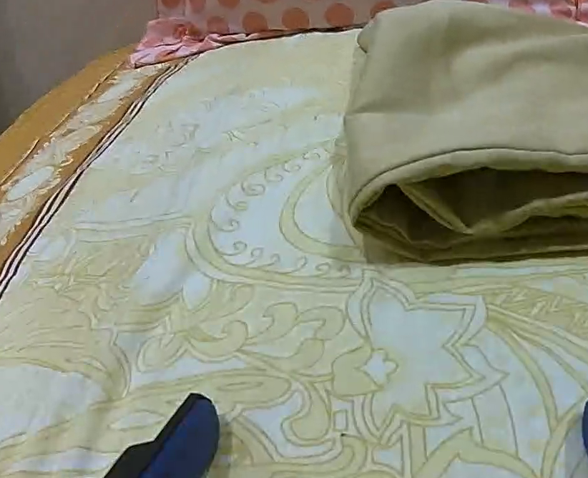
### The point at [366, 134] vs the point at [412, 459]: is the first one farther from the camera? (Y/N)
Y

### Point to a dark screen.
no dark screen in view

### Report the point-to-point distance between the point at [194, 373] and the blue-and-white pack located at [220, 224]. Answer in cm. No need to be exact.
no blue-and-white pack in view

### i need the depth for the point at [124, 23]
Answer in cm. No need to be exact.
65

